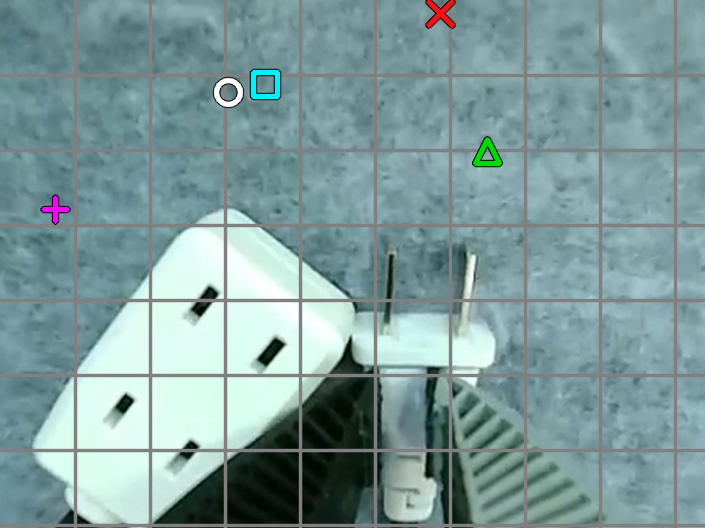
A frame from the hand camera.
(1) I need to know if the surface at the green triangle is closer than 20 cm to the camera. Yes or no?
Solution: yes
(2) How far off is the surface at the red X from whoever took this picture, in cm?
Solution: roughly 10.9 cm
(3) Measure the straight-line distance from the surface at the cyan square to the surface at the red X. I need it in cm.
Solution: roughly 2.8 cm
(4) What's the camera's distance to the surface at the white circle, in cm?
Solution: roughly 11.3 cm
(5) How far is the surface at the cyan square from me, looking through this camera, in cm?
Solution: roughly 11.2 cm
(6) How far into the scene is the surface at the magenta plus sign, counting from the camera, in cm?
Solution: roughly 11.8 cm
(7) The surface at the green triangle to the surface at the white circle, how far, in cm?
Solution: roughly 4.1 cm
